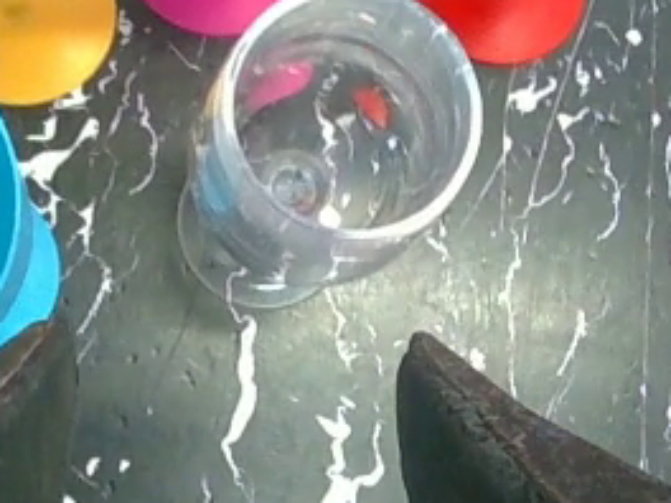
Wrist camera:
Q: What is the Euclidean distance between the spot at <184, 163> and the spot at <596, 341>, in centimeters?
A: 17.9cm
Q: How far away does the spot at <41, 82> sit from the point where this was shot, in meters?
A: 0.381m
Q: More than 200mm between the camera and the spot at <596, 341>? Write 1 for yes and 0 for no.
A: 1
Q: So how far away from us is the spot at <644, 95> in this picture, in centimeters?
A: 42.7cm
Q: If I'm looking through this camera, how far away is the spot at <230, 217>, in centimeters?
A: 23.5cm
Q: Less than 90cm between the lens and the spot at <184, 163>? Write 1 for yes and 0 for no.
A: 1
